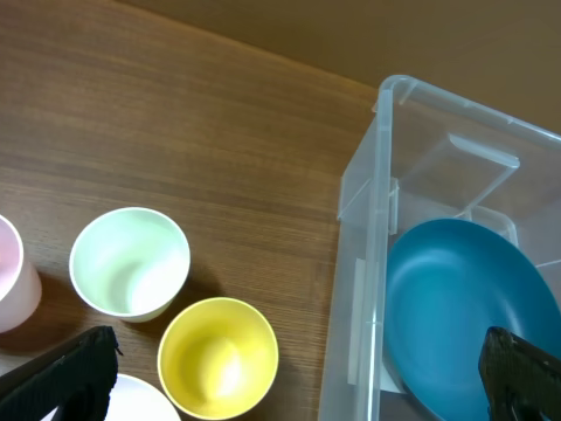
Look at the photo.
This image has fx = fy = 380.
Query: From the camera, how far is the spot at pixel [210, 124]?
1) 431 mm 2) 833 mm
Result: 1
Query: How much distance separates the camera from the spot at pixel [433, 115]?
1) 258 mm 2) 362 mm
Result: 2
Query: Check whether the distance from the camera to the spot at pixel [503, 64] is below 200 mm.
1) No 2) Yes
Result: 1
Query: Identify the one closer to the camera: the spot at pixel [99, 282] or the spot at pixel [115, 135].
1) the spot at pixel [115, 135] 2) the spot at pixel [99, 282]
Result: 2
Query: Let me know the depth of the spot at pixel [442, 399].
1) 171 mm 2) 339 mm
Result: 2
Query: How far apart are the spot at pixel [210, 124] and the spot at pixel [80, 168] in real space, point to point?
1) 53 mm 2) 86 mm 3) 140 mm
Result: 3
